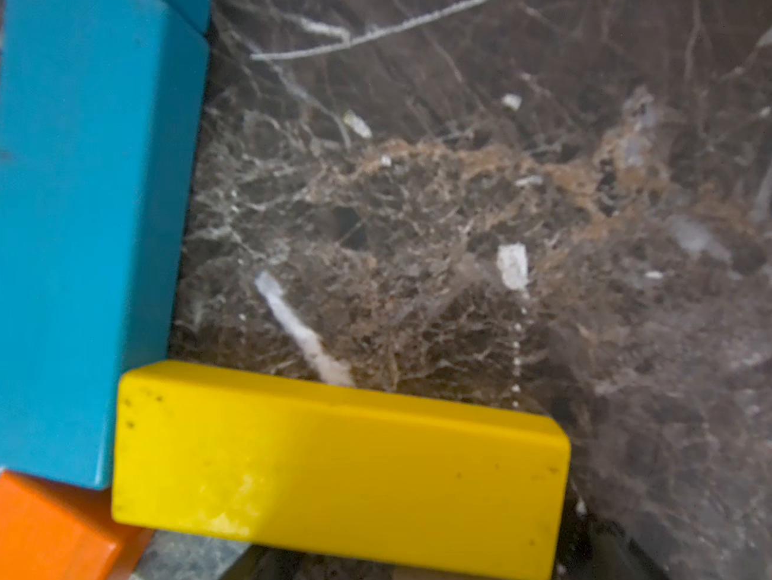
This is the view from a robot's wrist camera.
Operator: Looking at the image, does the yellow block at (280, 462) sit to the right of the end effector?
Robot: Nope.
Operator: Distance, please: fingertips to the blue block at (102, 57).
Robot: 11.6 centimetres.
Operator: Under 6 centimetres from my fingertips to the orange block at (47, 561)?
Robot: Nope.
Operator: To point my fingers straight at the yellow block at (280, 462), up or down in my image?
Robot: Up.
